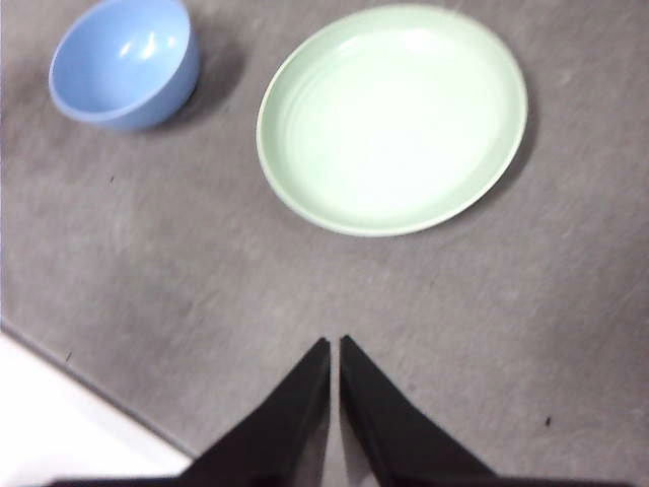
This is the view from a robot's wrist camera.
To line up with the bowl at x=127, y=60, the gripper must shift left.
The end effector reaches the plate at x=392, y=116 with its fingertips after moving 1.9 inches right, 1.3 inches up and 10.8 inches forward.
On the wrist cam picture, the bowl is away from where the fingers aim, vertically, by 3.0 inches up.
